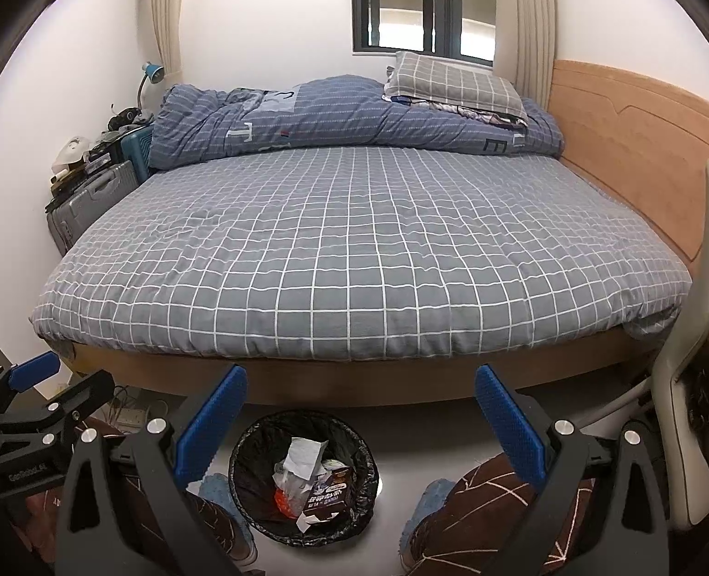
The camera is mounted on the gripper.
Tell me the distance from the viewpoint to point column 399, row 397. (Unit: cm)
51.7 cm
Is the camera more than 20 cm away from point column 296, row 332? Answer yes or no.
yes
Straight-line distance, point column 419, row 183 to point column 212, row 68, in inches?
54.1 in
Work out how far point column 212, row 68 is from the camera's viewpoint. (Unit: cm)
105.6 cm
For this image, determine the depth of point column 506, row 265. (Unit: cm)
43.8 cm
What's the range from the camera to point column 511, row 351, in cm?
38.9 cm
